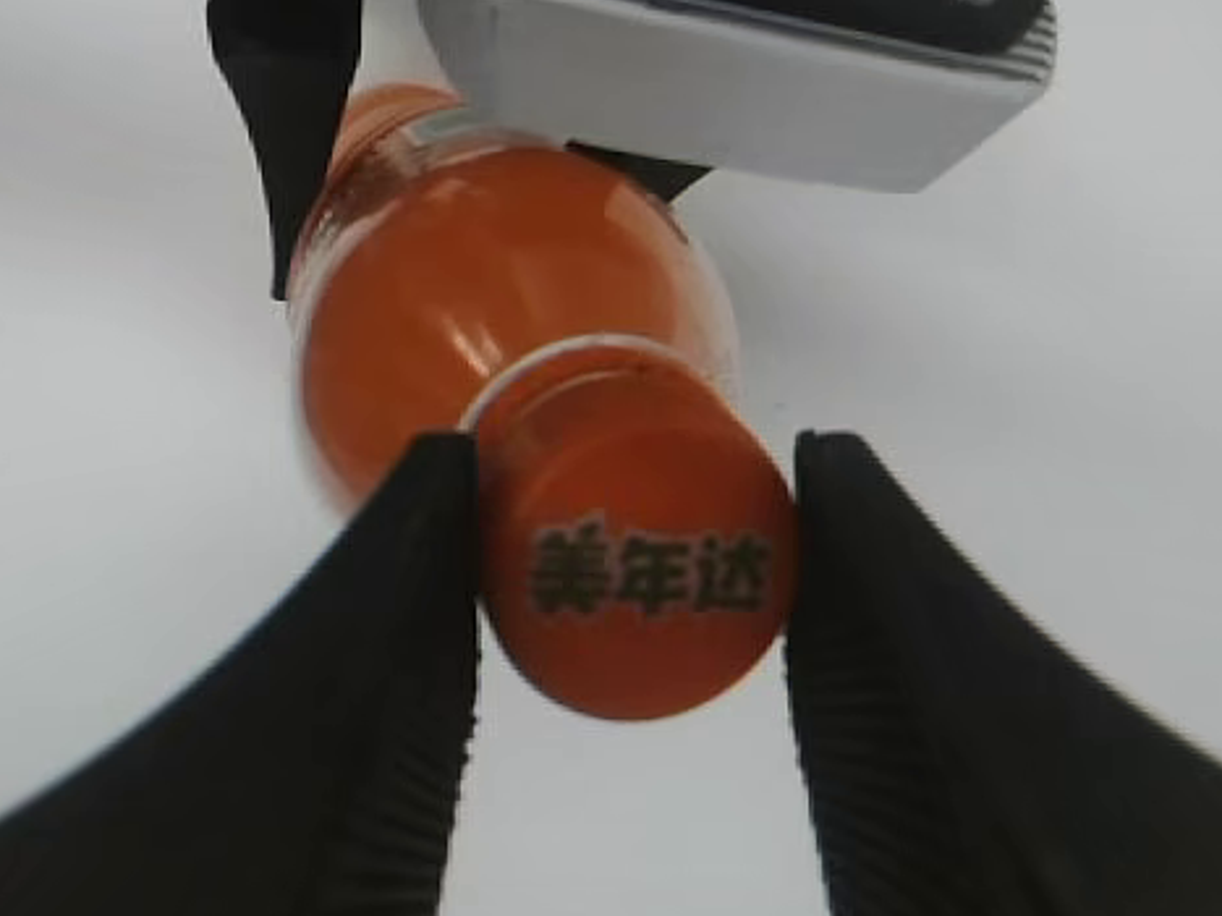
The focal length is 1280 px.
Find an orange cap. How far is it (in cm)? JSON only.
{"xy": [637, 514], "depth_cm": 10.9}
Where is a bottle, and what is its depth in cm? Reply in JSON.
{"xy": [493, 286], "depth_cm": 15.5}
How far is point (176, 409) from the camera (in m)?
0.330
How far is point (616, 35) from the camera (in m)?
0.133
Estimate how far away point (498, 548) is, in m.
0.110
